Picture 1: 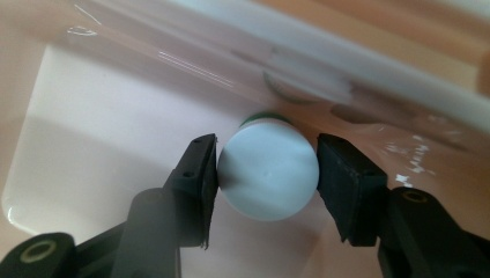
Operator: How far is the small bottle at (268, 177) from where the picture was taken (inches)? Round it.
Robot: 3 in.
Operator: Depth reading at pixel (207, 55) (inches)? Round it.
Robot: 6 in.
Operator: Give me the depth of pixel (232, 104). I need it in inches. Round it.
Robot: 6 in.
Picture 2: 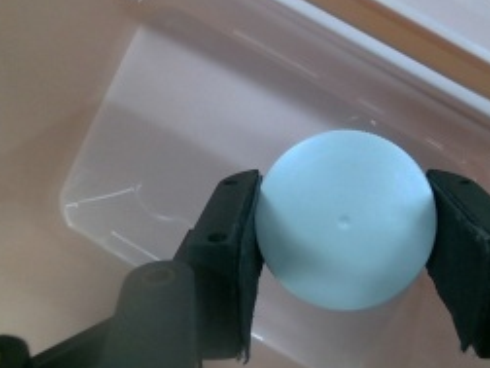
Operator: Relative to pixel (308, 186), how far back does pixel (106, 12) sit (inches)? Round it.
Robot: 5 in.
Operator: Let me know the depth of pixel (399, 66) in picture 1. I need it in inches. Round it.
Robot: 6 in.
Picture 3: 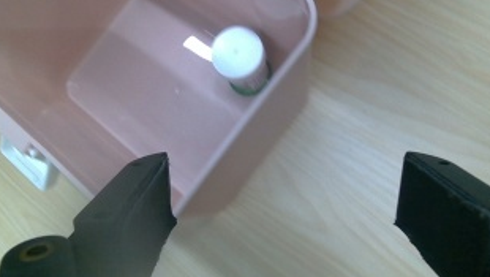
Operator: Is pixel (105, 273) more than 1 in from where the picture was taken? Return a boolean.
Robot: True
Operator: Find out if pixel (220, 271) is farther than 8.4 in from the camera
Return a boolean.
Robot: True
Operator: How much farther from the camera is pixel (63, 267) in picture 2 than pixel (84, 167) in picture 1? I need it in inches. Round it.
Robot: 3 in.
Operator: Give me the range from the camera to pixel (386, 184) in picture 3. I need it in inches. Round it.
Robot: 11 in.
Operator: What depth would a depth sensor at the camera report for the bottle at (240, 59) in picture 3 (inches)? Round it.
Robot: 10 in.
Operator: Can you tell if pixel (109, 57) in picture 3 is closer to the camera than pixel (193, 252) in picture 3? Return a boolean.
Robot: False
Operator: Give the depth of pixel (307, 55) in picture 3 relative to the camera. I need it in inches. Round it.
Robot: 8 in.
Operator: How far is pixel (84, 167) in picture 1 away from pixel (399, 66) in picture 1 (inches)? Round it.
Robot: 8 in.
